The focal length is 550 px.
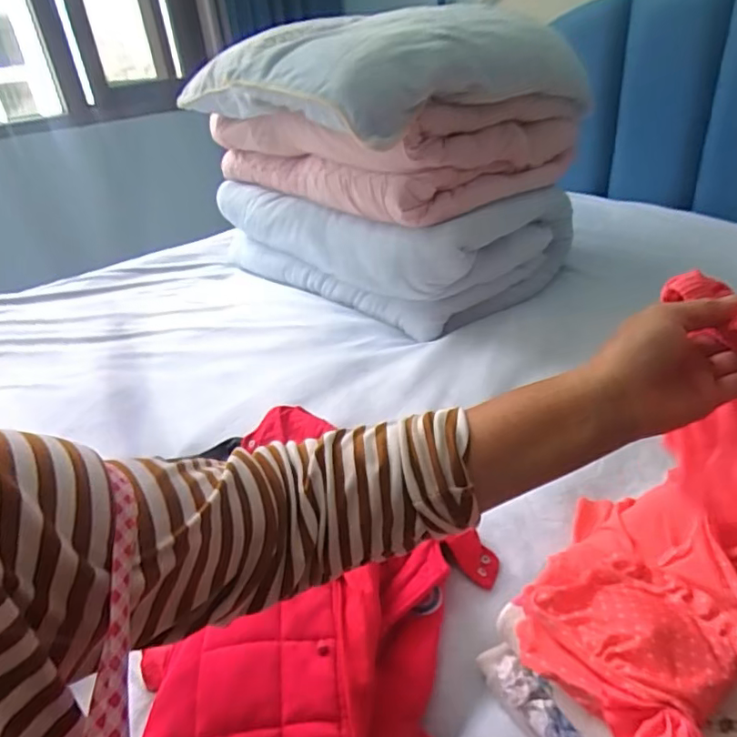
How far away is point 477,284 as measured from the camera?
1.164 metres

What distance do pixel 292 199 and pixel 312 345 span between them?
14.42 inches

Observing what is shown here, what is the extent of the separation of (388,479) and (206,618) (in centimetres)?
13.2

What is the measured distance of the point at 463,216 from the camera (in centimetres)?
104.8

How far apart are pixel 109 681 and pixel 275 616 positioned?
33.0 cm

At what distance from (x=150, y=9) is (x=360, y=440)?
2.444 m

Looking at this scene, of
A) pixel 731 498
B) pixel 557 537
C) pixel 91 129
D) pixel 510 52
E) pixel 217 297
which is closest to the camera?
pixel 731 498

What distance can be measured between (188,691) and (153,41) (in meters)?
2.468

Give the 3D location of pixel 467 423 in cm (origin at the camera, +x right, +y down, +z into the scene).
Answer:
(6.2, 3.4, 34.2)

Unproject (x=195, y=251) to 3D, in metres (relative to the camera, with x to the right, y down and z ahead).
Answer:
(-0.527, -0.355, 1.665)

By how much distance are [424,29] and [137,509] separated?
0.956 meters

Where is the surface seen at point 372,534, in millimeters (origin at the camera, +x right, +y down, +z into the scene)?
(3, 105, 348)

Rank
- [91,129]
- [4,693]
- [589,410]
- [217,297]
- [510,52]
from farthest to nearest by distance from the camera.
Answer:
[91,129], [217,297], [510,52], [589,410], [4,693]

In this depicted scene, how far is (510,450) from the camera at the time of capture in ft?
1.094

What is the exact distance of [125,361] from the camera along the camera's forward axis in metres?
1.186

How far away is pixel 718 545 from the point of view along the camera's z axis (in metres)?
0.526

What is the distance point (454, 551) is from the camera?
643 millimetres

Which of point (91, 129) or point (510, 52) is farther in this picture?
point (91, 129)

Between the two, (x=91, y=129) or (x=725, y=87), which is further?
(x=91, y=129)

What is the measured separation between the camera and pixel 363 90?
0.833 metres

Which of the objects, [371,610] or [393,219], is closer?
[371,610]

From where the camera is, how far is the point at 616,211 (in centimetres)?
161.7

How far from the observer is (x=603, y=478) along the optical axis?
76.6 centimetres
